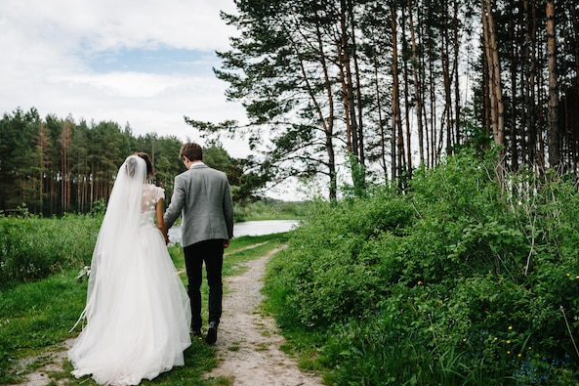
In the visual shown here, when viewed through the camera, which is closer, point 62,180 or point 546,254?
point 546,254

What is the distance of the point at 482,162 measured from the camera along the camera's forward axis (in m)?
5.37

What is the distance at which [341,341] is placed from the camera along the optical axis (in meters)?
4.44

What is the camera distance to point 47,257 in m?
10.7

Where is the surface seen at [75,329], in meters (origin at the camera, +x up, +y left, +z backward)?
(-1.76, 2.75, -5.62)

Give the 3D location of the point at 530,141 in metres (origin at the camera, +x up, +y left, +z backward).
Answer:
(2.24, -10.45, -18.75)

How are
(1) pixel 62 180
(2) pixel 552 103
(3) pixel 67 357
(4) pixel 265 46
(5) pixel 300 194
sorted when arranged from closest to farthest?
(3) pixel 67 357 → (2) pixel 552 103 → (5) pixel 300 194 → (4) pixel 265 46 → (1) pixel 62 180

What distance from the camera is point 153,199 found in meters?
4.89

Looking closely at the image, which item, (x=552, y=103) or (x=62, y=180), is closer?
(x=552, y=103)

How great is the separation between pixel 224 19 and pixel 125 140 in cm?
4593

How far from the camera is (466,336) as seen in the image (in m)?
3.67

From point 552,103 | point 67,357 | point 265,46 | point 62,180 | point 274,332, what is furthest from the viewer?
point 62,180

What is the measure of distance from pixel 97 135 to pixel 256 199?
139ft

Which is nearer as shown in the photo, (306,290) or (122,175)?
(122,175)

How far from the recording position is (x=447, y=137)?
22995 millimetres

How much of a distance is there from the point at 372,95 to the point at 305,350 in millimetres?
18727

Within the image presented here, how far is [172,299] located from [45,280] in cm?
586

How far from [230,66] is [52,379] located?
18139 millimetres

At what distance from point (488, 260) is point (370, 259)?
1.72m

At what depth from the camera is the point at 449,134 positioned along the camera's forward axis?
22.5 m

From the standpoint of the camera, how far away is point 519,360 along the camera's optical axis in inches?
136

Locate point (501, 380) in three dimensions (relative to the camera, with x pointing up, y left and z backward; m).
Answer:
(-1.41, -1.59, -3.25)

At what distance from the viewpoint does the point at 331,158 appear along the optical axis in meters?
20.4
